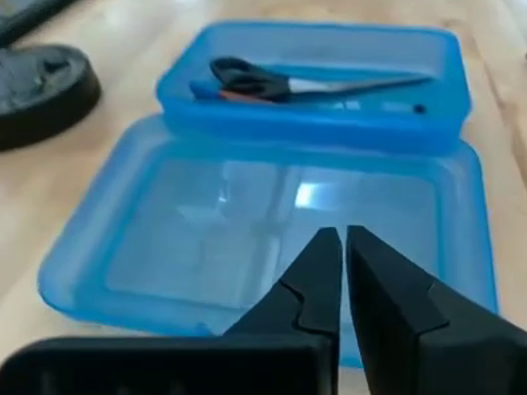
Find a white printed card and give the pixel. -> This photo doesn't show any white printed card.
